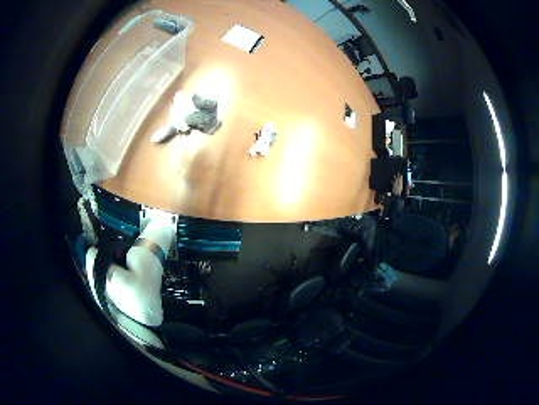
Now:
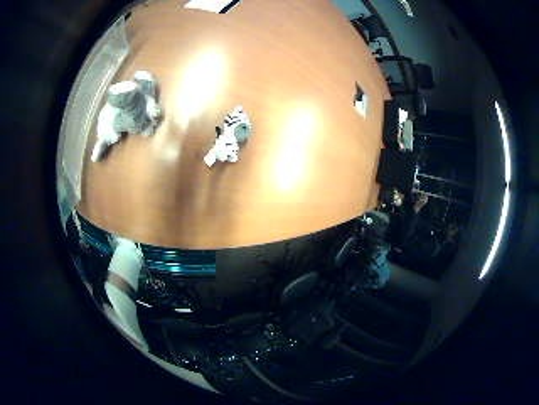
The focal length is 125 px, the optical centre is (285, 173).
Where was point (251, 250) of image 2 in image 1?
[258, 257]
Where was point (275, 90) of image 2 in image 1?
[288, 111]
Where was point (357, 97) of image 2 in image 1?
[347, 113]
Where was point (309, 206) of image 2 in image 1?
[313, 196]
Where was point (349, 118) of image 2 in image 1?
[341, 131]
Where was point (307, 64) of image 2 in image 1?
[308, 92]
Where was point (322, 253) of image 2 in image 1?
[326, 264]
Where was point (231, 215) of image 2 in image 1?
[259, 194]
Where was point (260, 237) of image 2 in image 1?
[278, 216]
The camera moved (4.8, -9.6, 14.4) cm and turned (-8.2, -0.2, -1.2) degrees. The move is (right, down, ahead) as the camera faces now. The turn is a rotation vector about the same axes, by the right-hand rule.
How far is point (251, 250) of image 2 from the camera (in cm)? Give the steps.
Match in image 1: (258, 257)
Lens distortion: too large to triangulate
Depth by eye: about 124.1 cm
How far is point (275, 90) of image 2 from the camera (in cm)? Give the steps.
Match in image 1: (288, 111)
Lens distortion: too large to triangulate
Depth by eye: about 29.6 cm
